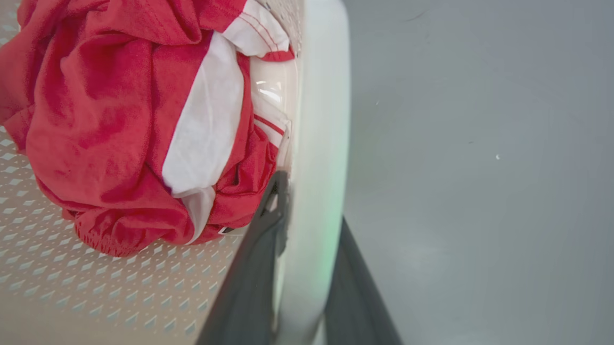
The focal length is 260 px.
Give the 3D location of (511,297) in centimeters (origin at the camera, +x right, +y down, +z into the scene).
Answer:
(21.3, 13.1, 28.3)

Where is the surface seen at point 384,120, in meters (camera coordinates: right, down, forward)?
(0.073, -0.050, 0.254)

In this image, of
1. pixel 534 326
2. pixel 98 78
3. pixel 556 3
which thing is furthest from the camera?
pixel 534 326

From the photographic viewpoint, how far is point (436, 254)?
27.9cm

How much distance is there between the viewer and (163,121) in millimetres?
172

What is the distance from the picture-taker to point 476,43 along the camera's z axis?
23.2 cm

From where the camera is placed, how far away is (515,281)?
279 millimetres

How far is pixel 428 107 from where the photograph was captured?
0.814 feet

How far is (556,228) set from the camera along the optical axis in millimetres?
264

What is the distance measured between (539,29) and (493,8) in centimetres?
4.4

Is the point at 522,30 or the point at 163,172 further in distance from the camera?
the point at 522,30

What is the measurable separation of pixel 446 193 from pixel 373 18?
180 mm

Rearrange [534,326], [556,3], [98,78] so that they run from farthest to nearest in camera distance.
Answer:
[534,326] > [556,3] > [98,78]

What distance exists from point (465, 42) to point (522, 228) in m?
0.190

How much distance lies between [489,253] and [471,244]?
21mm

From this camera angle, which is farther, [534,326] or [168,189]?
[534,326]

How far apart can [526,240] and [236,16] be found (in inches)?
13.15

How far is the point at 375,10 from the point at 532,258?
0.289 m

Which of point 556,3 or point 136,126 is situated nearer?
point 136,126

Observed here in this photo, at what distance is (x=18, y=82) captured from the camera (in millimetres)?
166

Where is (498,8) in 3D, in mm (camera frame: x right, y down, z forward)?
(165, -142, 224)

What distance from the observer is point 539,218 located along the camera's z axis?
0.864 ft

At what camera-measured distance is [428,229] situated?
10.77 inches
